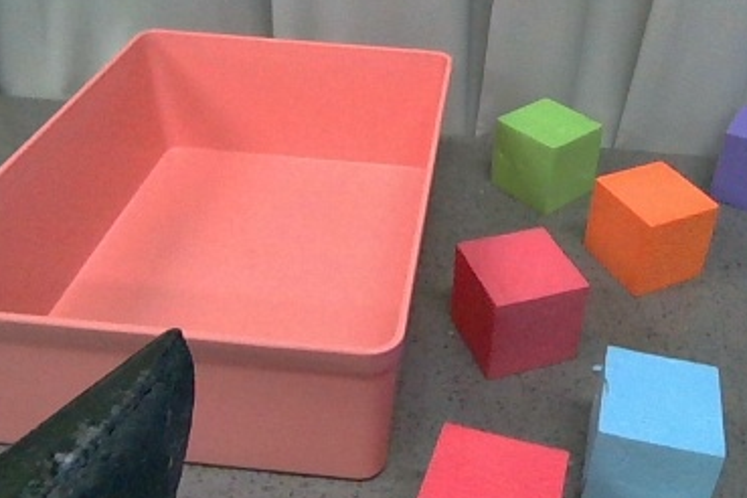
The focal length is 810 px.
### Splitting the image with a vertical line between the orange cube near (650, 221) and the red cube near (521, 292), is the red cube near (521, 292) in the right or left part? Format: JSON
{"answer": "left"}

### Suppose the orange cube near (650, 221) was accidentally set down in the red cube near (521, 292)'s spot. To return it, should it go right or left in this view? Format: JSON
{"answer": "right"}

